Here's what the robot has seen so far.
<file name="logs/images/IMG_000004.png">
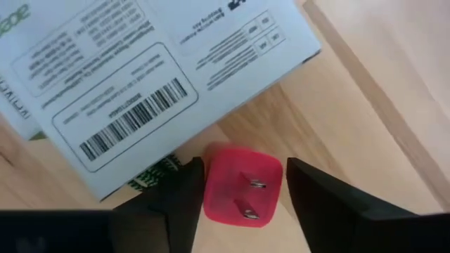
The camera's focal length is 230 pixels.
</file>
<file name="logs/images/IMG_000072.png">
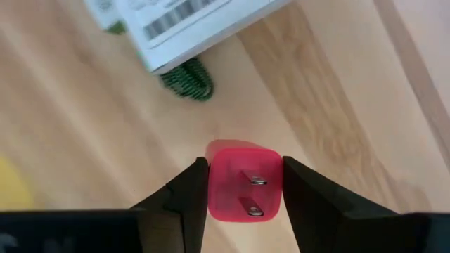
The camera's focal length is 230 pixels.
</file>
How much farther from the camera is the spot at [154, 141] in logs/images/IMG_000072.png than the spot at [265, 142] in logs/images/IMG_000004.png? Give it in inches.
1.0
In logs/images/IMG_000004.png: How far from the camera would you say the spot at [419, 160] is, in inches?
6.3
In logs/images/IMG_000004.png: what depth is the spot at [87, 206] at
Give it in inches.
4.9
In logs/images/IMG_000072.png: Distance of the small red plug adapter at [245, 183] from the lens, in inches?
3.8
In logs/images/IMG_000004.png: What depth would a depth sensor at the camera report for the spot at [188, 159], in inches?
5.2
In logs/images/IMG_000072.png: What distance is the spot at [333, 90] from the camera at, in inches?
6.4
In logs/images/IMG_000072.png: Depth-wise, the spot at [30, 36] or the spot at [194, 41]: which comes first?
spot at [194, 41]
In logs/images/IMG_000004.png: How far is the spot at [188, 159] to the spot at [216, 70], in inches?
3.1
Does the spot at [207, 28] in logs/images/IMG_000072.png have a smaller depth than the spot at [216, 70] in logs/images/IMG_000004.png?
nope
